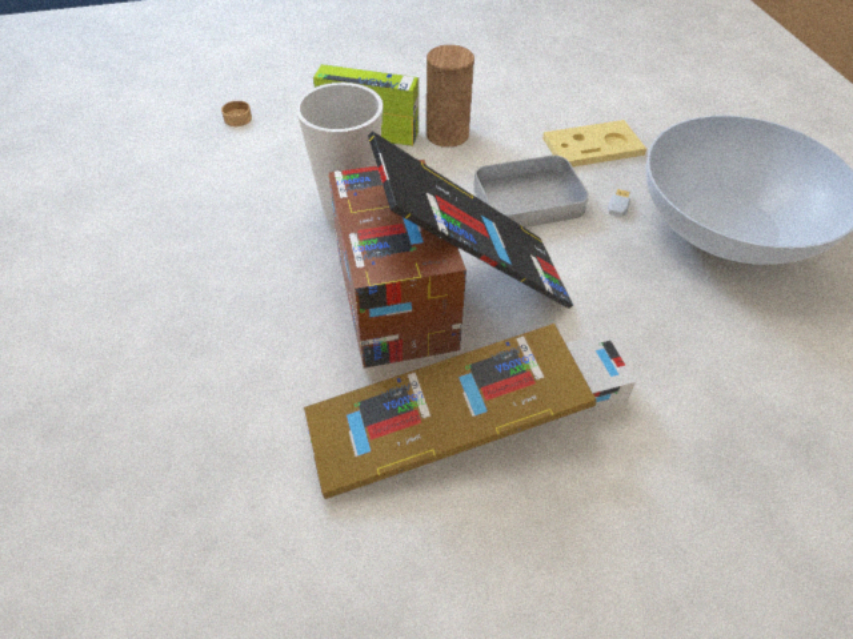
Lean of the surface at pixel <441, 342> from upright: 0°
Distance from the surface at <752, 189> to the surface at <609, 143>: 14.5 cm
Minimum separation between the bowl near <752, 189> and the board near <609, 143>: 5.0 cm
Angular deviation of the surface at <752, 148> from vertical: 34°
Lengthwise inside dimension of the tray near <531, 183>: 9.1 cm
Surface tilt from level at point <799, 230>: 37°
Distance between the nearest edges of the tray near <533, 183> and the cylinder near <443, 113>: 6.0 cm
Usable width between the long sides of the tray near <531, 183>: 6.9 cm
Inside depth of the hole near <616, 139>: 0.5 cm
